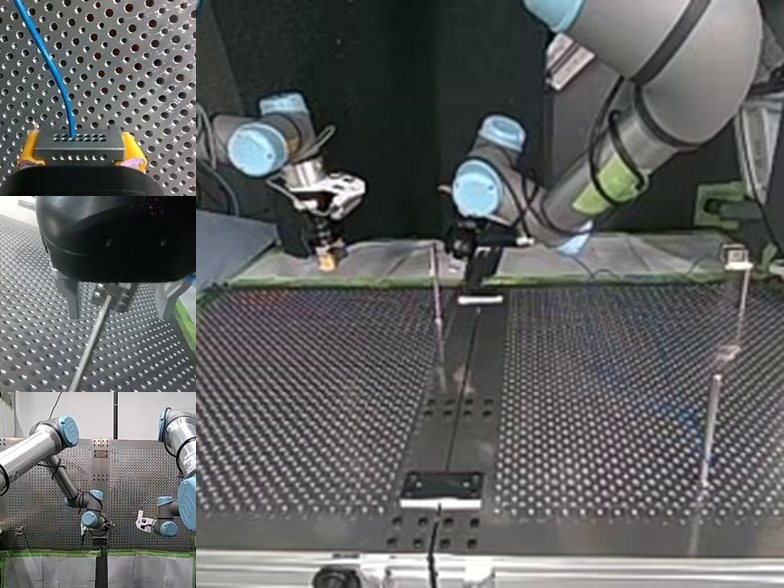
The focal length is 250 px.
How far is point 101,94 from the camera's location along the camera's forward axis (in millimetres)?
284

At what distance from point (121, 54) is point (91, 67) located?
0.04 m

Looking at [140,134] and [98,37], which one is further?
[140,134]

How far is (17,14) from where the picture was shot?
270mm

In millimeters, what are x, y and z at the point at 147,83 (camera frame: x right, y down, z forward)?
(54, -16, 276)

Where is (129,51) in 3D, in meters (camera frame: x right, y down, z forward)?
(0.033, -0.050, 0.267)

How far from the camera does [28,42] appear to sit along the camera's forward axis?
27.3cm

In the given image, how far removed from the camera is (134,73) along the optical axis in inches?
10.76

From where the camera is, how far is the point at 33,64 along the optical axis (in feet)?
0.92

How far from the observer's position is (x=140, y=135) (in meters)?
0.29

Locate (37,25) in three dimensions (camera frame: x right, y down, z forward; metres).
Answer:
(-0.067, -0.079, 0.267)

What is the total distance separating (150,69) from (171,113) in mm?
56

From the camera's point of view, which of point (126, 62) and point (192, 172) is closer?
point (126, 62)

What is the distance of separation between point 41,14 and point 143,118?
16.4 cm

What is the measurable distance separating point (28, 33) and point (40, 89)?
65 millimetres

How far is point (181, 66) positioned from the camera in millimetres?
267

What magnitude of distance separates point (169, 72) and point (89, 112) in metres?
0.10

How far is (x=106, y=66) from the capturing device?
0.898ft

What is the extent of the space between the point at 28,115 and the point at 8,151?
6.4cm

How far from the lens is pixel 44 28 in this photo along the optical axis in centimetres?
26.7

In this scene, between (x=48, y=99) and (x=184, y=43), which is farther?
(x=48, y=99)
